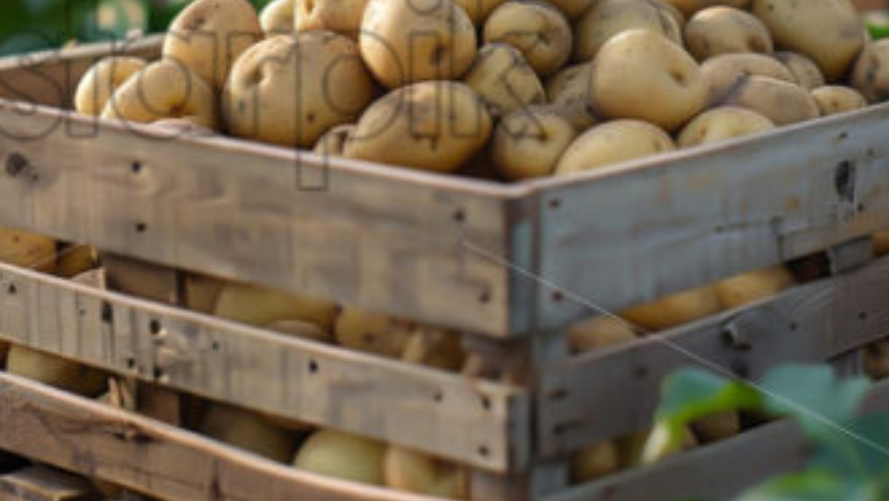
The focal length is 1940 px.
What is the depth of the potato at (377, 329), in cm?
227.1
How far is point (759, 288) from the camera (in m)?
2.348
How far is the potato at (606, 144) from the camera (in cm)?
230.9
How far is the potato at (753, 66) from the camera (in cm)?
254.5
